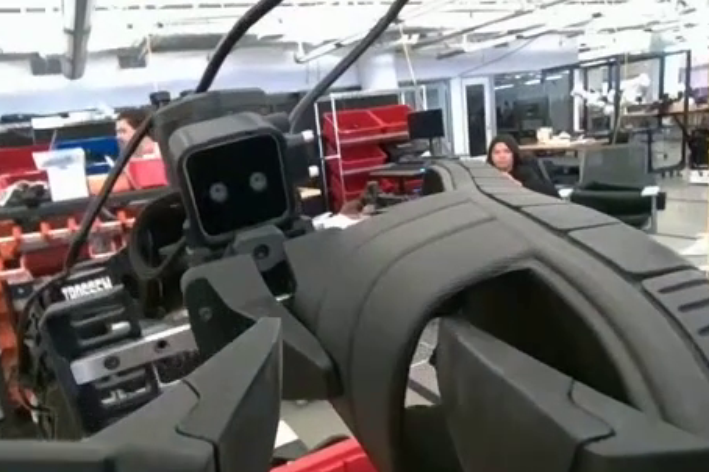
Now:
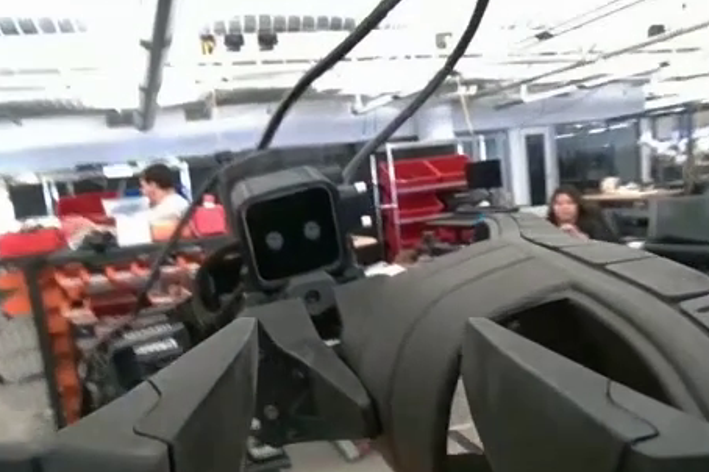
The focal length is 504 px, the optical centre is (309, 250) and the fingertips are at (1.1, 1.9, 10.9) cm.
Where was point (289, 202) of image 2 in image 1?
[233, 151]
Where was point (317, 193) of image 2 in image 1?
[263, 141]
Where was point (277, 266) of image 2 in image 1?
[222, 220]
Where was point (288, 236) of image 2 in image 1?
[233, 188]
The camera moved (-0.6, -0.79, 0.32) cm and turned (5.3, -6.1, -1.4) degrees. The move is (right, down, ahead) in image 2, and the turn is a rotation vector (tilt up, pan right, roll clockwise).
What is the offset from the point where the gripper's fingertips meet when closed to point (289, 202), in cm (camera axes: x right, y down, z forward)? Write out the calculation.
In image 1: (233, 151)
Lens distortion: small
Corrected for the turn = (233, 151) rotated by (-5.3, 6.1, 1.4) degrees = (290, 198)
Parallax in y = 198 - 202 = -4 px, too small to triangulate
Estimated depth ≈ 20.8 cm
Right of the camera = (x - centre x) × depth / focal length = (289 - 309) × 20.8 / 504 = -0.8 cm
Down from the camera = (y - centre y) × depth / focal length = (202 - 250) × 20.8 / 504 = -2.0 cm
Offset = (right, down, depth) - fingertips = (-0.8, -2.0, 20.8) - (1.1, 1.9, 10.9) = (-1.9, -3.9, 9.9) cm
Would closing now pinch that exact spot? no
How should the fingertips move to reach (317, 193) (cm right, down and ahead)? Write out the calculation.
In image 1: (263, 141)
Lens distortion: small
Corrected for the turn = (263, 141) rotated by (-5.3, 6.1, 1.4) degrees = (319, 189)
Parallax in y = 189 - 193 = -4 px, too small to triangulate
Estimated depth ≈ 20.9 cm
Right of the camera = (x - centre x) × depth / focal length = (317 - 309) × 20.9 / 504 = 0.3 cm
Down from the camera = (y - centre y) × depth / focal length = (193 - 250) × 20.9 / 504 = -2.4 cm
Offset = (right, down, depth) - fingertips = (0.3, -2.4, 20.9) - (1.1, 1.9, 10.9) = (-0.8, -4.3, 10.0) cm
Would closing now pinch that exact spot? no
